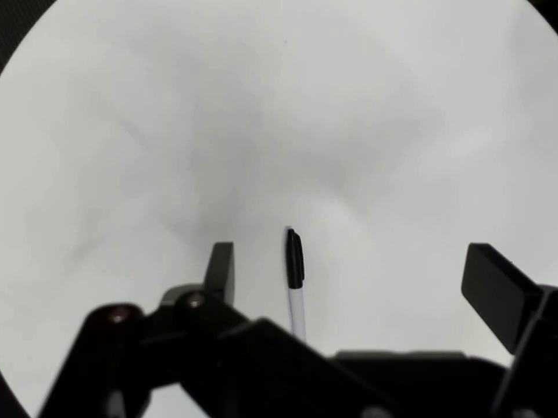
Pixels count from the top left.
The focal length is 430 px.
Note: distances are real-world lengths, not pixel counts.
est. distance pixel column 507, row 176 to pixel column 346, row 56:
18 cm.
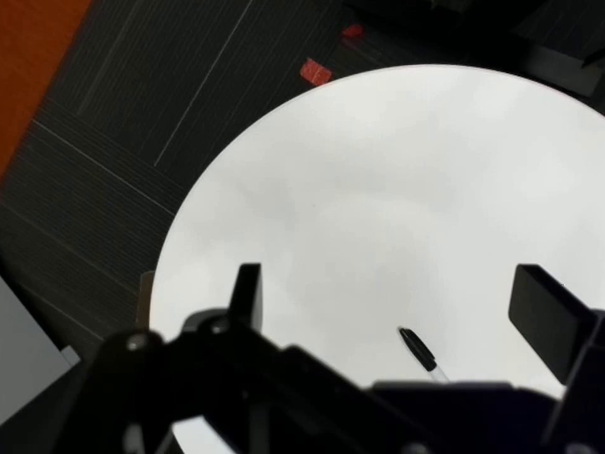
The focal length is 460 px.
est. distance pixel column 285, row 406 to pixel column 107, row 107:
126 cm.
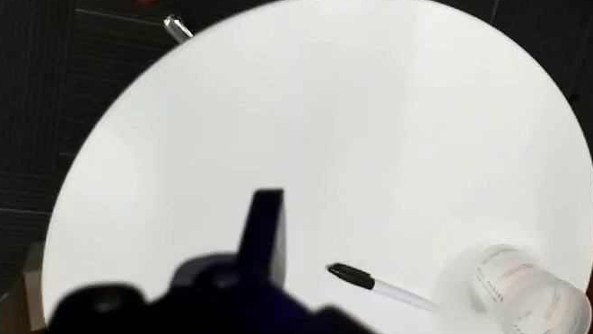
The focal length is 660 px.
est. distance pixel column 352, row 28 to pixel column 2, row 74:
84 cm.
